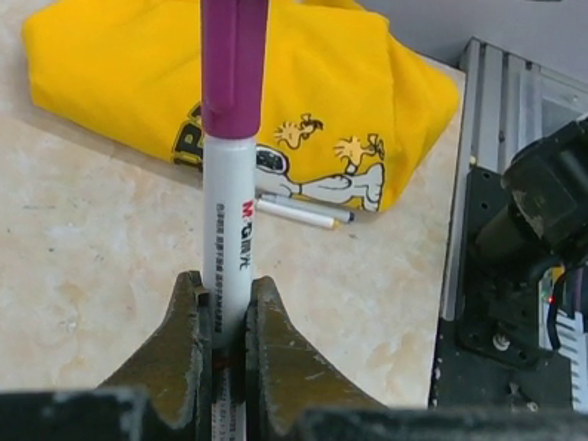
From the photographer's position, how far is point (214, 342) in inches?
3.88

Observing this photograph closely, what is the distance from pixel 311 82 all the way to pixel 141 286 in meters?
0.23

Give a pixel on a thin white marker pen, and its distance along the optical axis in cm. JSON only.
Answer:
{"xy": [227, 218], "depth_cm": 11.0}

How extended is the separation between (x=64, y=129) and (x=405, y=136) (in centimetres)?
29.8

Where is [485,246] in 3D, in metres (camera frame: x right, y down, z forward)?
(0.162, 0.022, 0.516)

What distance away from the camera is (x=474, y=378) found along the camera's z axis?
466 mm

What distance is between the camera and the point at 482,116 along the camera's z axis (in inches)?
25.59

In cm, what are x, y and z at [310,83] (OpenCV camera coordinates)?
(1.3, -11.7, 49.9)

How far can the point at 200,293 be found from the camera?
0.12 meters

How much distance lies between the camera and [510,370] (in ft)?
1.56

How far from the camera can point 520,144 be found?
2.107 ft

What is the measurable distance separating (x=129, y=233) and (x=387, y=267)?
21.7cm

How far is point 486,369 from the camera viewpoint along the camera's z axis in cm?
47.3

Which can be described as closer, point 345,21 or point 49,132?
point 49,132

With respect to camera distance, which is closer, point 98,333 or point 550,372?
point 98,333

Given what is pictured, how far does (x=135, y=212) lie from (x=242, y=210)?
365 mm

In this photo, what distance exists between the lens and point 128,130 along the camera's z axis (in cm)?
46.0

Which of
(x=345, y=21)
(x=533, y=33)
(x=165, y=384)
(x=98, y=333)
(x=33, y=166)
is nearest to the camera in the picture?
(x=165, y=384)
